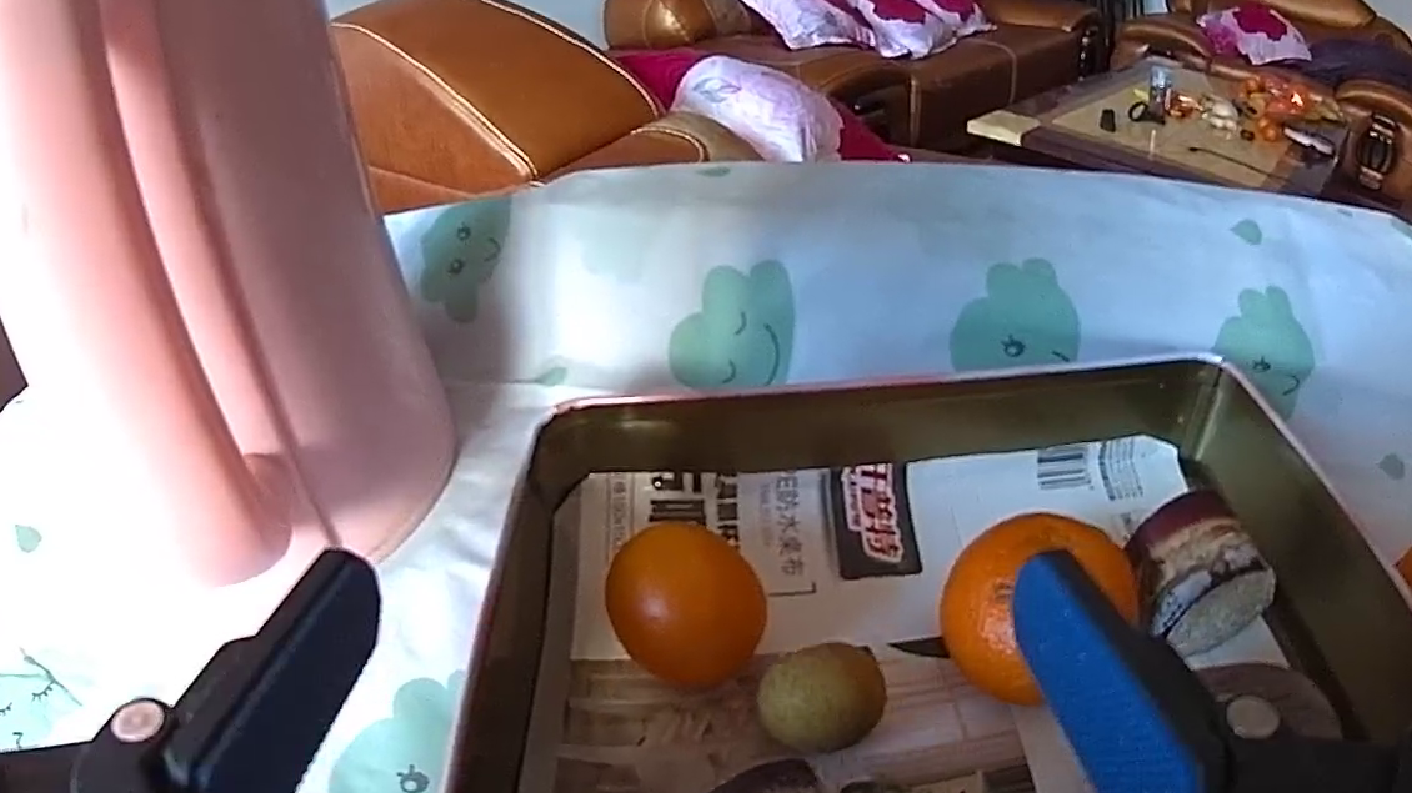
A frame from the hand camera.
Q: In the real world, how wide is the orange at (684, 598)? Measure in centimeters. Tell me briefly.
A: Maybe 3.8 cm.
